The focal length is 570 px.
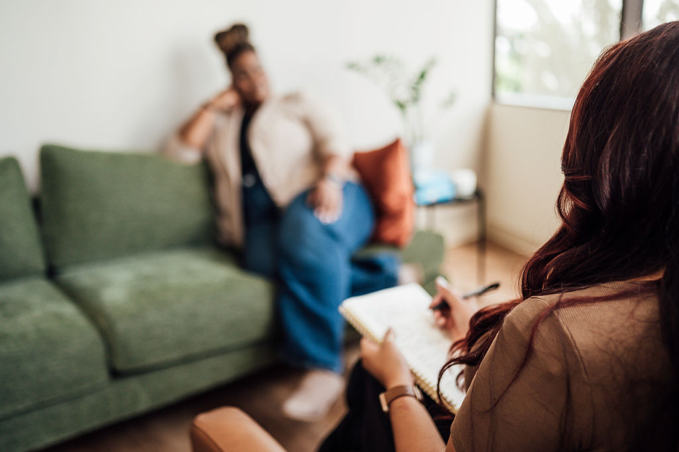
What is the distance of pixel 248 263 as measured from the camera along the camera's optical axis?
6.73 feet

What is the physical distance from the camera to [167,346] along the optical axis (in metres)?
1.71

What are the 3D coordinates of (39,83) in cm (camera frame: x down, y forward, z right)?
(-55, 218, -115)

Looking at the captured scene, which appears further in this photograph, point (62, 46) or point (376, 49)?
point (376, 49)

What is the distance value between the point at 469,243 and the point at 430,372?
8.06 ft

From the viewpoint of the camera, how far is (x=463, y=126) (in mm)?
3293

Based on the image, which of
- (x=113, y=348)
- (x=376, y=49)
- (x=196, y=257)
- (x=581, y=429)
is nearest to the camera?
(x=581, y=429)

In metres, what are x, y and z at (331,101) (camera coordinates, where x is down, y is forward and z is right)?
(-0.63, 2.87, -0.04)

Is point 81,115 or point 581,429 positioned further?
point 81,115

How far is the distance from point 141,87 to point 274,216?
79 cm

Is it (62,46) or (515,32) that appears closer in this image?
(62,46)

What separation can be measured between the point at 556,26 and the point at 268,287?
2.15 metres

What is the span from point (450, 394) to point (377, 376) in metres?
0.14

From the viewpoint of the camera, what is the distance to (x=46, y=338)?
5.08ft

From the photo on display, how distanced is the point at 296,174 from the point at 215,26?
0.79 m

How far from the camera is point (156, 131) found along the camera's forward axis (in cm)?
245

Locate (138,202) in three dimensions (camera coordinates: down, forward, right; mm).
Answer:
(-87, 2146, -758)

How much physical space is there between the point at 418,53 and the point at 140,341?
6.94 feet

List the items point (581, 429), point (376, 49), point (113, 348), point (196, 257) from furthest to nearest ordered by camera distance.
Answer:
point (376, 49) → point (196, 257) → point (113, 348) → point (581, 429)

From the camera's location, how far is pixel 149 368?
172cm

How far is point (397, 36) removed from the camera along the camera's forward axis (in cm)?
296

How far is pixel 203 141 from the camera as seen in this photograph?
7.75 ft

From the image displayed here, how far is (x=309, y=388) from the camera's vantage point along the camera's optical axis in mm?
1847
